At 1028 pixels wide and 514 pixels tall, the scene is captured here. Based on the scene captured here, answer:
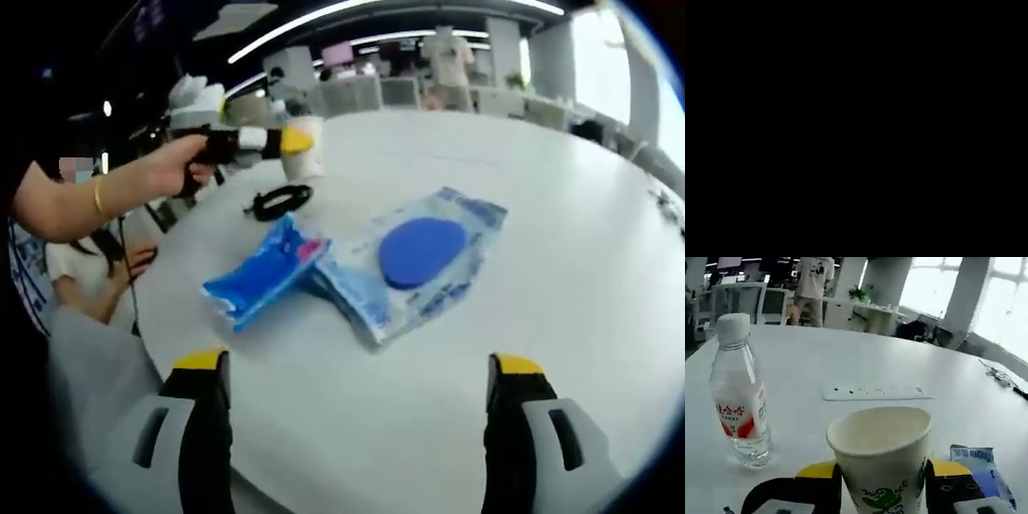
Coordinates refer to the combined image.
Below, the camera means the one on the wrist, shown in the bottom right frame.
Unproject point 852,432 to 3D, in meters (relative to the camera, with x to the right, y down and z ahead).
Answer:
(-0.003, 0.026, 0.097)

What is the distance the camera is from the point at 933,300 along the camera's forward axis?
3.045 m

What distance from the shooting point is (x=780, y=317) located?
5.687 ft

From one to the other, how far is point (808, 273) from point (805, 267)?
0.102 metres

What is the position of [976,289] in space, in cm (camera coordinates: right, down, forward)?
(182.4, -152.5, 199.2)

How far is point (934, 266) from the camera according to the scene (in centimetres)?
291.6

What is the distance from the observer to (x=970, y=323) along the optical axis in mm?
2207

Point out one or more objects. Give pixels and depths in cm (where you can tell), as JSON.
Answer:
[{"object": "round white table", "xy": [869, 369], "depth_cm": 51.0}, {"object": "blue packet", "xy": [979, 467], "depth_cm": 22.2}, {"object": "white paper cup", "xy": [881, 462], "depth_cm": 7.6}, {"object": "clear water bottle", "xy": [739, 402]}, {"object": "white power strip", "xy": [877, 393], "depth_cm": 40.2}]

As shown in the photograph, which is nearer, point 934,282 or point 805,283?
point 805,283

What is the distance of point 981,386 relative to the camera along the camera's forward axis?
0.613 metres

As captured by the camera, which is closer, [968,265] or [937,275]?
[968,265]

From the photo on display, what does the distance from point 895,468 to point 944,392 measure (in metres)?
0.474

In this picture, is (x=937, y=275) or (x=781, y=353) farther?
(x=937, y=275)

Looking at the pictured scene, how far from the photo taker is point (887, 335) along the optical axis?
320.7 centimetres

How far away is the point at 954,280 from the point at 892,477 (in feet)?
11.765

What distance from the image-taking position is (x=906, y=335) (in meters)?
2.438

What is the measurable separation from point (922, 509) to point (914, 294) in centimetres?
426.0

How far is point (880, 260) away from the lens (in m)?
4.944
